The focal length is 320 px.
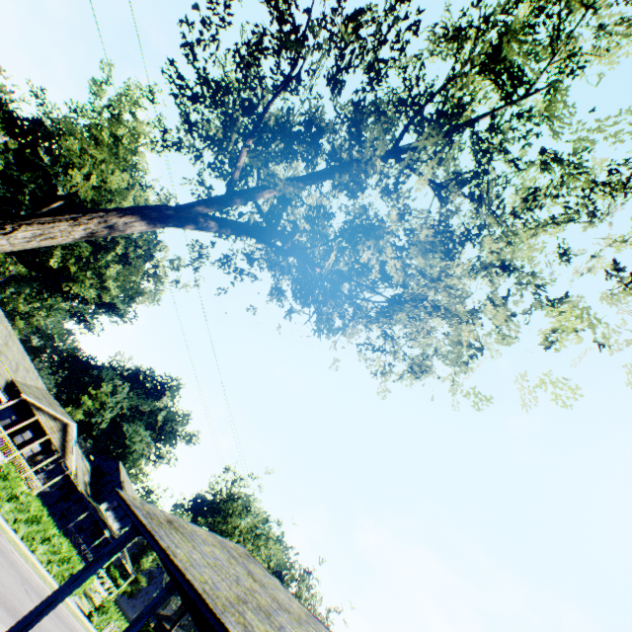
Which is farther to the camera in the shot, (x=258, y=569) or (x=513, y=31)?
(x=258, y=569)

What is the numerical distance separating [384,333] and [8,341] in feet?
133

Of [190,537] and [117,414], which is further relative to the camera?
[117,414]

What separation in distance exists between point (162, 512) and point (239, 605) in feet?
10.8

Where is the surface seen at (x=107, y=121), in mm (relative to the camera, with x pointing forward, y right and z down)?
(23266, -15377, -14287)

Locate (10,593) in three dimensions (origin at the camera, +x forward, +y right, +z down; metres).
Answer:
(15.22, -14.72, 13.39)

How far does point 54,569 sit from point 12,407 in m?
16.3

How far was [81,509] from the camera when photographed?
42.7m

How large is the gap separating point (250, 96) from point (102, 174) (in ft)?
66.0

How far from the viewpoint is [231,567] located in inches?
309

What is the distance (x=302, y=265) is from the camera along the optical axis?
12.6 metres

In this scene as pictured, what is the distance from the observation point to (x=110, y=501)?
4550 centimetres

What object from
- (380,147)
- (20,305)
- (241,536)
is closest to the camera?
(380,147)

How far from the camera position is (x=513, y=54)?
6359 millimetres

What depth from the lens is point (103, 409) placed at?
6019 cm

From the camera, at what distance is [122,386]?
64.3 m

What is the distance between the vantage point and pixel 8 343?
33.2 meters

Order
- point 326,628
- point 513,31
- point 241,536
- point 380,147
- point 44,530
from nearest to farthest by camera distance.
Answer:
point 380,147, point 513,31, point 326,628, point 44,530, point 241,536

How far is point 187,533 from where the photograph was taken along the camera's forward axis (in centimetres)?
781

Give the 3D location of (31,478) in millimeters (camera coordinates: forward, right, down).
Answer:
(31281, -28202, 16081)

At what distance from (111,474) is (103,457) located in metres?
4.15

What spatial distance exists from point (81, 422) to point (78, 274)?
5074cm

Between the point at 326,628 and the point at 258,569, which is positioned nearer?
the point at 326,628
